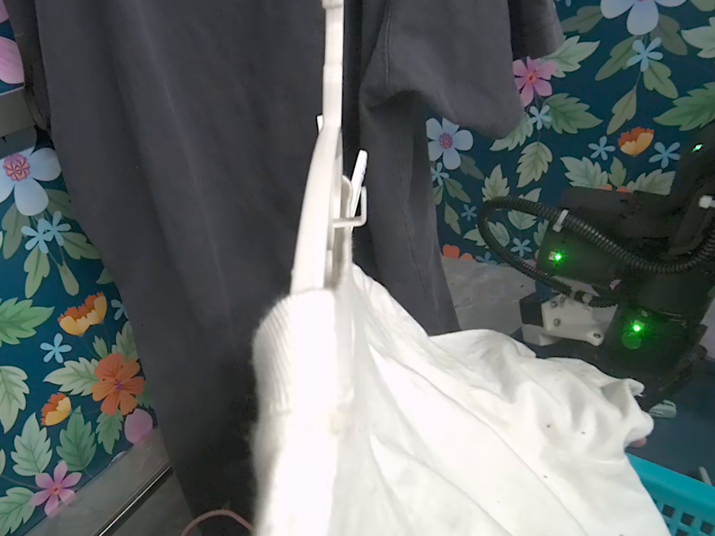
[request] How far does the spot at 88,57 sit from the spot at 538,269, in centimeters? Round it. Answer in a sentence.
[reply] The Euclidean distance from the spot at 538,269 to the spot at 88,57 measures 41 centimetres.
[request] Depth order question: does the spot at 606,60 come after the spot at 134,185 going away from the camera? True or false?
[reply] true
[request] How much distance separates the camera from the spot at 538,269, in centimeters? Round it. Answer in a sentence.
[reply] The spot at 538,269 appears at a camera distance of 46 centimetres.
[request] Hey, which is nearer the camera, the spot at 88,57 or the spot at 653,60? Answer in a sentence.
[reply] Comparing the spot at 88,57 and the spot at 653,60, the smaller distance from the camera belongs to the spot at 88,57.
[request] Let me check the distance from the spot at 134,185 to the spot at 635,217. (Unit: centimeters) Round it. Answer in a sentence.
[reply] The straight-line distance between the spot at 134,185 and the spot at 635,217 is 39 centimetres.
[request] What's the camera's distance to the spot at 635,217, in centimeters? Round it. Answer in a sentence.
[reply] Looking through the camera, the spot at 635,217 is about 40 centimetres away.
